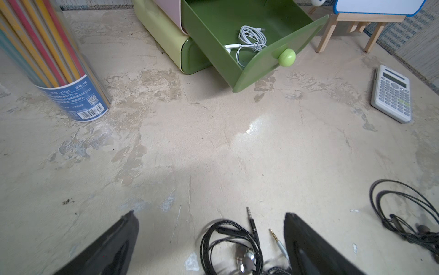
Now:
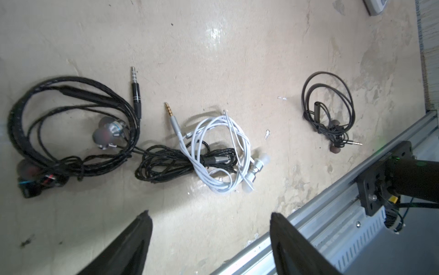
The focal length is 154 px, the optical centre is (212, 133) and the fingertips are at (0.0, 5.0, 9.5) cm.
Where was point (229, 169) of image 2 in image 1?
out of view
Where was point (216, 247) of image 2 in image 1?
out of view
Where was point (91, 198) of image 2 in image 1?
out of view
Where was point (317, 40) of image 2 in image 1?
[362, 155]
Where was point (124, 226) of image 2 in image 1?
out of view
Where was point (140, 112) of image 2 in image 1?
[258, 240]
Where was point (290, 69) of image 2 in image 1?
[350, 184]
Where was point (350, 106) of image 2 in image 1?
[431, 209]
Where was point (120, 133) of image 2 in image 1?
[254, 259]
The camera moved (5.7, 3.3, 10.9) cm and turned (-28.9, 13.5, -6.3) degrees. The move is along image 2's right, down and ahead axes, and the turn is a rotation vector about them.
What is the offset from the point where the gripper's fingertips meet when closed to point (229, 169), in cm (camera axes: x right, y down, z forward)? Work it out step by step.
Match in image 1: out of view, so can't triangulate
Estimated depth ~ 15.4 cm
Right of the camera ~ 1.7 cm
Down from the camera ~ 3.4 cm
Offset = (right, down, depth) - fingertips = (1.7, 3.4, 15.4) - (0.0, 5.0, 9.5) = (1.7, -1.6, 5.9) cm
Would the fingertips close on that exact spot? no
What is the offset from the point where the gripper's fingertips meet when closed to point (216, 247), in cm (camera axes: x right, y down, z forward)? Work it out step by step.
Match in image 1: out of view, so can't triangulate
Estimated depth ~ 16.1 cm
Right of the camera ~ 0.5 cm
Down from the camera ~ 11.1 cm
Offset = (right, down, depth) - fingertips = (0.5, 11.1, 16.1) - (0.0, 5.0, 9.5) = (0.5, 6.1, 6.6) cm
Would the fingertips close on that exact spot? no
